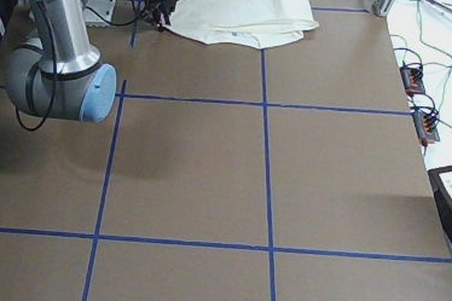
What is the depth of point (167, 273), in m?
0.971
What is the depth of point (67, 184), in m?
1.093
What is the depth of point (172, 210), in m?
1.057
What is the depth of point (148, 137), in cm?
117.7
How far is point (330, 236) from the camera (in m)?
1.024
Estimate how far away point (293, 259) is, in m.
0.992
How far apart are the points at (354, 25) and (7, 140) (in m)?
1.089
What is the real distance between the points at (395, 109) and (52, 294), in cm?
98.8
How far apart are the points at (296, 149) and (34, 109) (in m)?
0.659
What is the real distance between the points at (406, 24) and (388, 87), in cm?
42.7
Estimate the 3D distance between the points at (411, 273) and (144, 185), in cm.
62.9
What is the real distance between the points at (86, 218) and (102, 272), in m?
0.135
